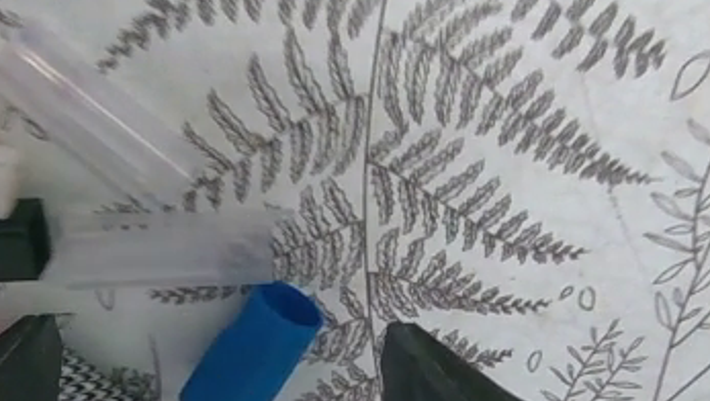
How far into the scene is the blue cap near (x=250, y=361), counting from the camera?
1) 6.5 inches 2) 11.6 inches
1) 6.5 inches
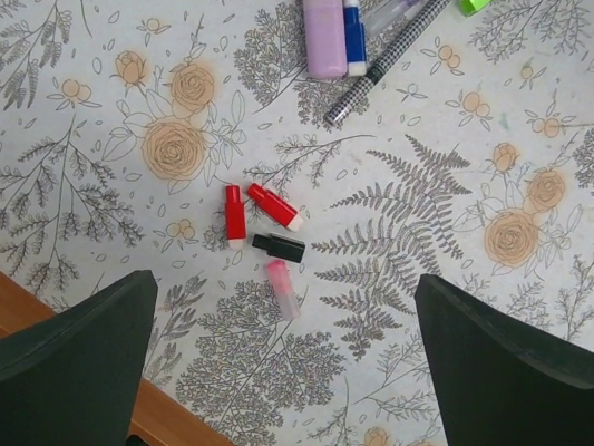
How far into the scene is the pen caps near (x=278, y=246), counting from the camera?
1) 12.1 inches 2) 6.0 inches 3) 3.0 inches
1) 12.1 inches
